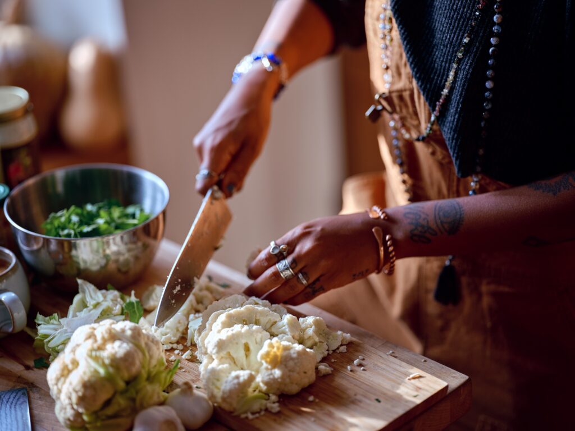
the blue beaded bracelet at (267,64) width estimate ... 62 millimeters
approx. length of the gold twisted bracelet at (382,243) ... 71 millimeters
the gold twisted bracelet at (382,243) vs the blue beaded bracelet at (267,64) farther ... the blue beaded bracelet
